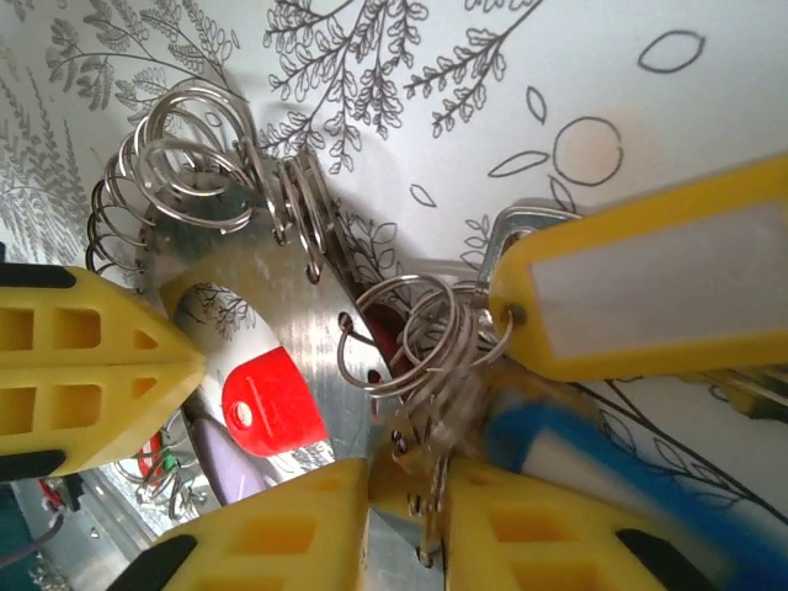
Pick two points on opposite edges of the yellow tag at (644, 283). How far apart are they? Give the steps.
True span ≈ 2.2 cm
Endpoints: (634, 199), (655, 375)
Apparent span = sqrt((655 - 634)^2 + (375 - 199)^2) = 177 px
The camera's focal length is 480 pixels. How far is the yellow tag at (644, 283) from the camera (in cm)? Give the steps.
Depth = focal length * true span / apparent span = 480 * 2.2 / 177 = 6.0 cm
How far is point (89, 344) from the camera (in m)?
0.124
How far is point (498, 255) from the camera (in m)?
0.076
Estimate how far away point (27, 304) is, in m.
0.114
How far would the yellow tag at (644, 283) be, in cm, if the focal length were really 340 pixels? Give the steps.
Depth = focal length * true span / apparent span = 340 * 2.2 / 177 = 4.2 cm
